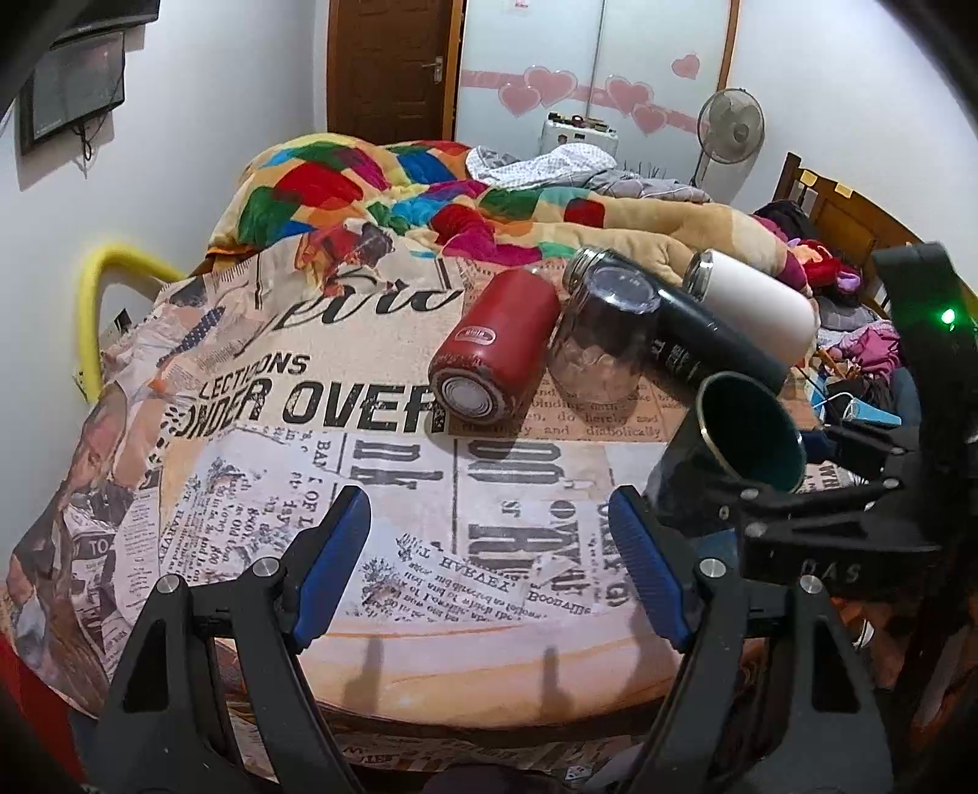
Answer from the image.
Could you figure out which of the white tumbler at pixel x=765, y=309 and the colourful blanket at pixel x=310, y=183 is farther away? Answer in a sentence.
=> Seen from the camera, of the white tumbler at pixel x=765, y=309 and the colourful blanket at pixel x=310, y=183 the further one is the colourful blanket.
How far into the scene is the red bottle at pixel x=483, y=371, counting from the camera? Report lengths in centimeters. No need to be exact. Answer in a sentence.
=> The red bottle at pixel x=483, y=371 has a depth from the camera of 20 cm.
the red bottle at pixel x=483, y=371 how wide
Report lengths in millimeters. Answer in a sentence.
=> A gripper closing on the red bottle at pixel x=483, y=371 needs an opening of about 57 mm.
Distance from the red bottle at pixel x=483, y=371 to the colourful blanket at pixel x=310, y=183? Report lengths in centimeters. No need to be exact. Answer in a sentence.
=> The red bottle at pixel x=483, y=371 lies at a distance from the colourful blanket at pixel x=310, y=183 of about 61 cm.
